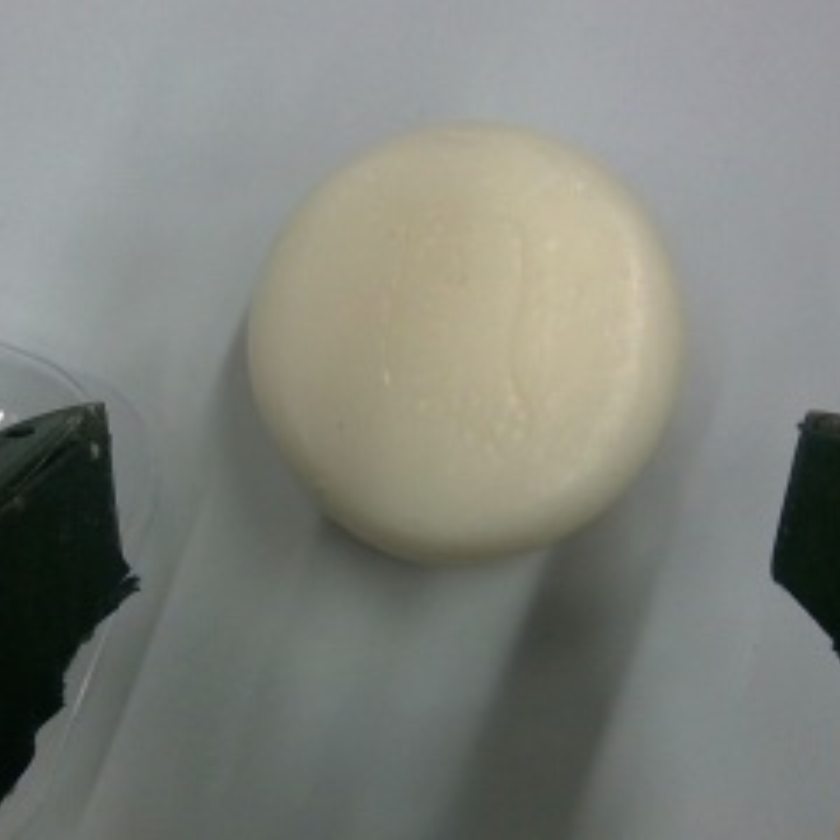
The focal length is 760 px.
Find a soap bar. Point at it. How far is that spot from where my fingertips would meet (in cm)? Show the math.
Where the fingertips would meet: at (443, 470), depth: about 11.4 cm
Soap bar: at (467, 320), depth: about 10.6 cm
Ahead = object depth - fingertip depth = 10.6 - 11.4 = -0.8 cm
Right of the fingertips: about 0.3 cm
Down from the fingertips: about -2.1 cm
Straight-line distance = sqrt(ahead^2 + right^2 + down^2) = sqrt((-0.8)^2 + 0.3^2 + (-2.1)^2) = 2.3 cm
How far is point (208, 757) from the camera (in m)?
0.139
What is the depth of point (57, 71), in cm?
15.7
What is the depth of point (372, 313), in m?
0.107
